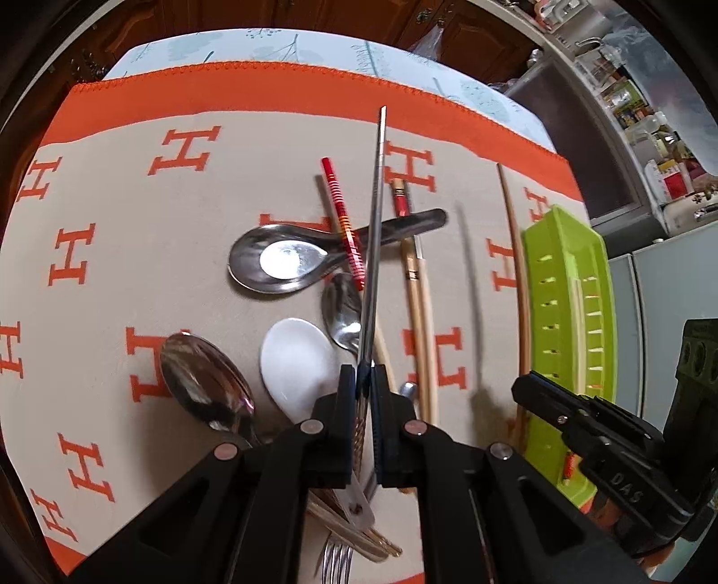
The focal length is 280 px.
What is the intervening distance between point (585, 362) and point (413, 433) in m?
0.284

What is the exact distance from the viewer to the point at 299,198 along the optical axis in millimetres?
167

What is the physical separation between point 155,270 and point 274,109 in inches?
5.99

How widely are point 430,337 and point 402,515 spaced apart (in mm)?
130

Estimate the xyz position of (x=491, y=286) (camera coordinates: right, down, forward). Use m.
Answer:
(0.107, -0.014, 0.202)

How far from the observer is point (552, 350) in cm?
18.7

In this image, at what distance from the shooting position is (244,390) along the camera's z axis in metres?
0.129

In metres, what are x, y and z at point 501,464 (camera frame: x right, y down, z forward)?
(0.040, 0.045, 0.060)

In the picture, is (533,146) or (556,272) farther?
(533,146)

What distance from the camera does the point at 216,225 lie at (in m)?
0.149

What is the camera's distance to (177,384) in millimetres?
111

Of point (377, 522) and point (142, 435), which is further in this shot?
point (377, 522)

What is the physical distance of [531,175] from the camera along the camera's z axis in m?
0.259

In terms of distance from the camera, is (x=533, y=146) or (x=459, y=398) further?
(x=533, y=146)

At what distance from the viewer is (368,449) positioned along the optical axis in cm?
15.5

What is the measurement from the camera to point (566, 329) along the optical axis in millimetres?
175

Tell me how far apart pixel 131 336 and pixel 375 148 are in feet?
0.711

